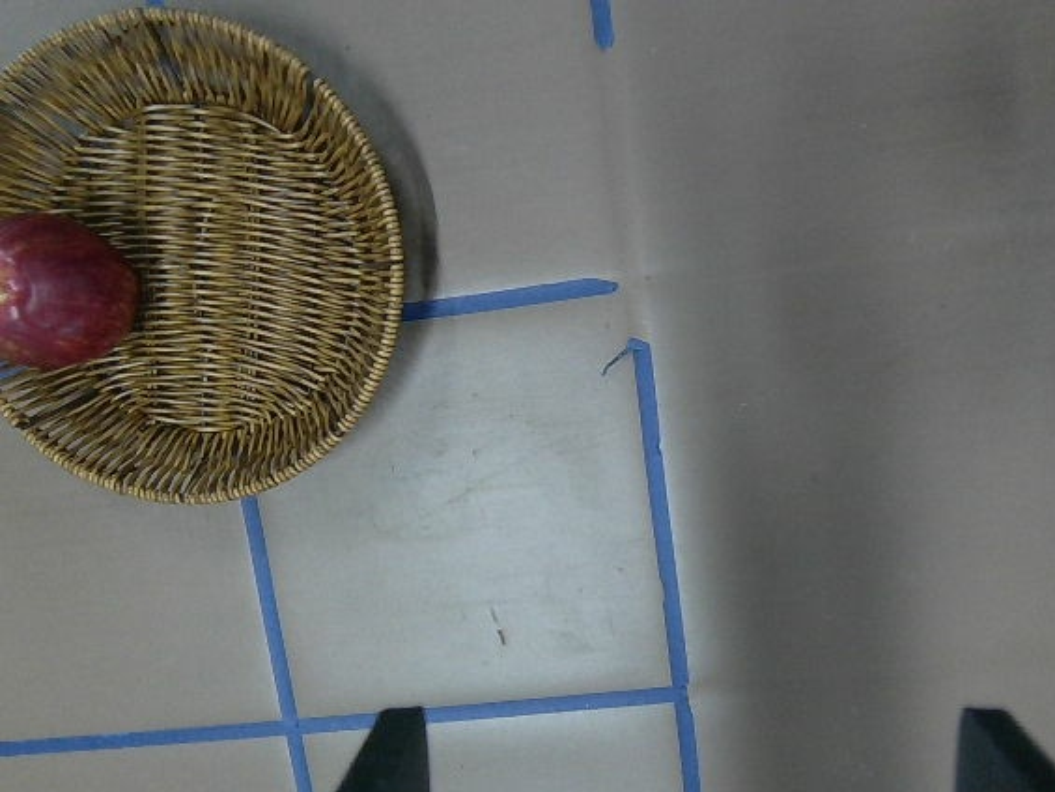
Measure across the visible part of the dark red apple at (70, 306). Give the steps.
True size ~ 7.4 cm
Edge pixels: (70, 219), (70, 365)
Size in pixels = 365 - 219 = 146 px
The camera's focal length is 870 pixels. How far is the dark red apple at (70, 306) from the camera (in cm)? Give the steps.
Depth = focal length * true size / size in pixels = 870 * 7.4 / 146 = 44.1 cm
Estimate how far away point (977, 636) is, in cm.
49.4
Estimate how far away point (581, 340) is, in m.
0.47
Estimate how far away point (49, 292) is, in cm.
42.5
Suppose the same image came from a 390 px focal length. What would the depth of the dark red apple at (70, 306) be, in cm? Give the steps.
Depth = focal length * true size / size in pixels = 390 * 7.4 / 146 = 19.8 cm
